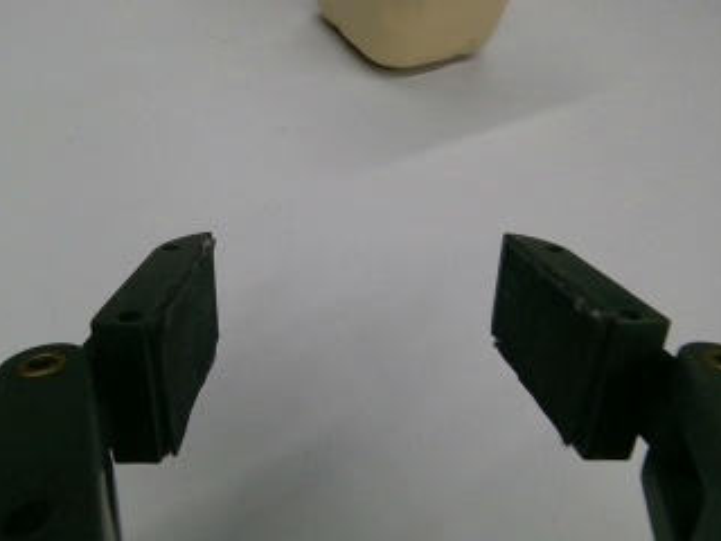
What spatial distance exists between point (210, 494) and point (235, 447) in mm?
13

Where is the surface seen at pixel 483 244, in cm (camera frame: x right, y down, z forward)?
(4.8, -1.0, 19.5)

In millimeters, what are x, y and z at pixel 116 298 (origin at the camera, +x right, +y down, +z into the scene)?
(-39, 4, 74)

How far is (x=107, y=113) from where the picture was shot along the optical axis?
0.641ft

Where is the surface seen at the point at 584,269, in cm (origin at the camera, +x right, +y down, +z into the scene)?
(4.0, 0.0, 9.1)

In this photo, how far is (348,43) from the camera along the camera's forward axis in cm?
26.6

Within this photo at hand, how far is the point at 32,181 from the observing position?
0.167 metres

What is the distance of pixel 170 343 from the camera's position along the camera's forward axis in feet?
0.244

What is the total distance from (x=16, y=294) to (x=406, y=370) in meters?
0.122

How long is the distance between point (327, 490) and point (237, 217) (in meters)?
0.099

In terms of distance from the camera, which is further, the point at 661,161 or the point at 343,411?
the point at 661,161

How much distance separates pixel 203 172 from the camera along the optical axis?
187 mm

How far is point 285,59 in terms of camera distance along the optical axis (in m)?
0.245

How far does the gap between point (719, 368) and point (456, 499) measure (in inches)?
3.32

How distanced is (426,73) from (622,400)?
0.223 metres

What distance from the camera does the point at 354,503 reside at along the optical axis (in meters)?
0.128

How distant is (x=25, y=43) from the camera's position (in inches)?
8.35

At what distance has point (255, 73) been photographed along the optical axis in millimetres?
233

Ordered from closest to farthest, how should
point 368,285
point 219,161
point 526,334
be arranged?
point 526,334 → point 368,285 → point 219,161

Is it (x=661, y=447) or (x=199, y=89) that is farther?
(x=199, y=89)

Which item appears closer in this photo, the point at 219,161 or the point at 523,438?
the point at 523,438

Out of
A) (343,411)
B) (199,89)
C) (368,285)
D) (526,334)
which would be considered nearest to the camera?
(526,334)
